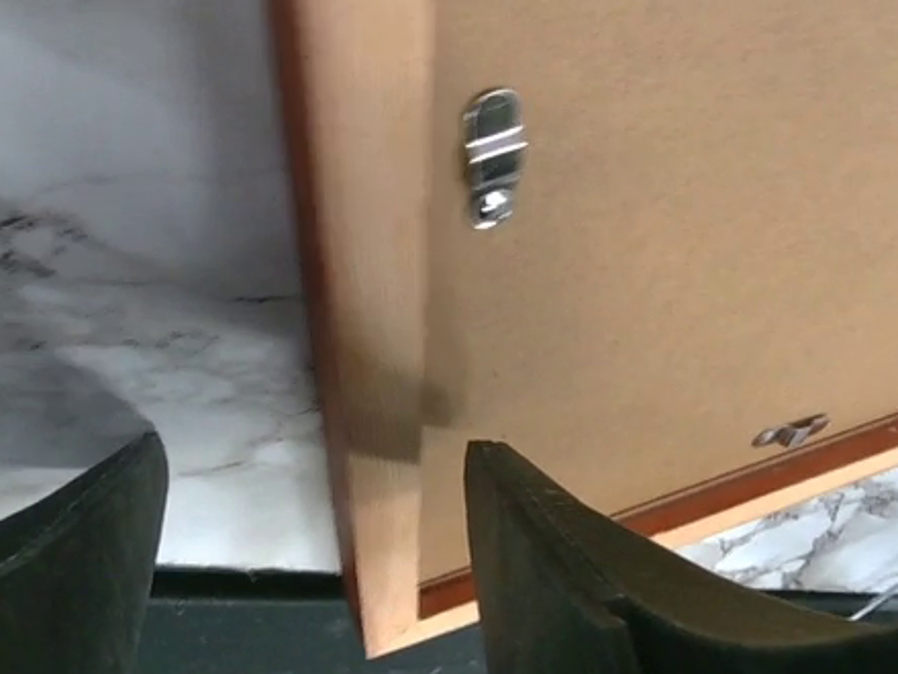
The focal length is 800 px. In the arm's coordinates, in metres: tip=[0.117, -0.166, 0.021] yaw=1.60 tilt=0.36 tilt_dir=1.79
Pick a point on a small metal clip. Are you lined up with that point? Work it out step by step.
Small metal clip: at (492, 123)
Spot straight below the gripper: (306, 428)
Gap right in the image ≈ 0.028 m
Gap up in the image ≈ 0.062 m
Image right, in the arm's axes = (cos(yaw), sin(yaw)) = (cos(1.60), sin(1.60)) = (-0.029, 1.000)
Image up, in the arm's axes = (-sin(yaw), cos(yaw)) = (-1.000, -0.029)
Move = gap right × image right + gap up × image up = 0.028 × (-0.029, 1.000) + 0.062 × (-1.000, -0.029) = (-0.063, 0.026) m
Goal = tip + move = (0.117, -0.166) + (-0.063, 0.026) = (0.054, -0.140) m
Distance to move = √((-0.063)² + 0.026²) = 0.068 m
Lined up (within 0.02 m)? 0.068 ≥ 0.02, so no
